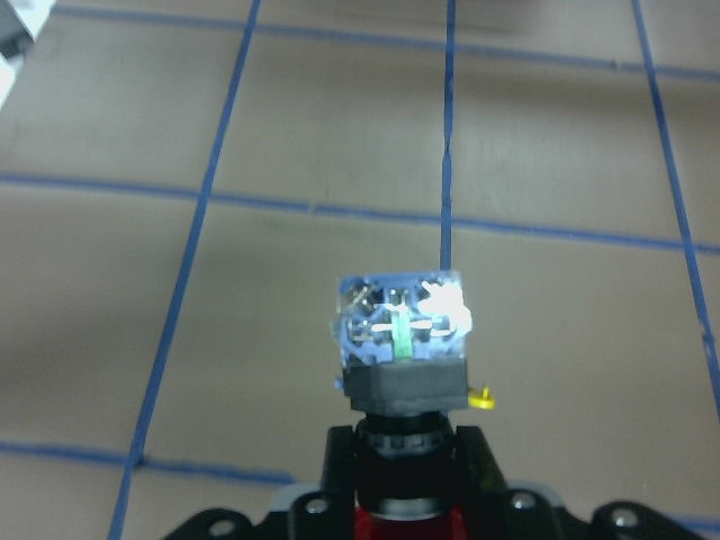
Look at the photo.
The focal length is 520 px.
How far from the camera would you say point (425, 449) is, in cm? 13.5 cm.
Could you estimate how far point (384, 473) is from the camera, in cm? 13.5 cm.
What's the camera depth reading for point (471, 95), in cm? 58.9 cm.
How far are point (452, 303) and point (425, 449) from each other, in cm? 3.8 cm.
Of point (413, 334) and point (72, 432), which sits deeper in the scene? Point (72, 432).
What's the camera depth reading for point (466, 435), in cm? 14.8 cm.
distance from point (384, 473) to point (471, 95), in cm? 53.2 cm.
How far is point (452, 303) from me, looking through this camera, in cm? 13.6 cm.
